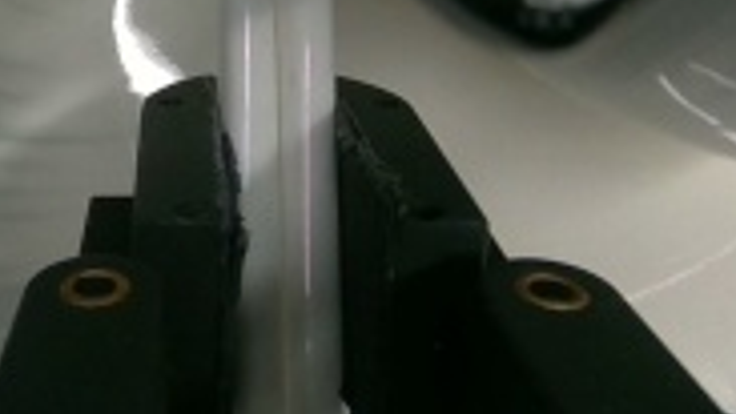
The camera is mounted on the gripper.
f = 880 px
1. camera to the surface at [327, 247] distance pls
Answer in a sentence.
The picture puts the surface at [327, 247] at a depth of 8.6 cm.
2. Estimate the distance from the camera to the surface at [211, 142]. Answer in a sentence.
The picture puts the surface at [211, 142] at a depth of 8.6 cm.
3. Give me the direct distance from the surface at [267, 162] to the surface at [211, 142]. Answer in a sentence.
The actual distance between the surface at [267, 162] and the surface at [211, 142] is close to 0.6 cm.
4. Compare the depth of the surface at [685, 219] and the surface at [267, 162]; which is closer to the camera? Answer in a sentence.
Of the surface at [685, 219] and the surface at [267, 162], the one in front from the camera's view is the surface at [267, 162].
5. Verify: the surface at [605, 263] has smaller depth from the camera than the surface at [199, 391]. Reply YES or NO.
NO
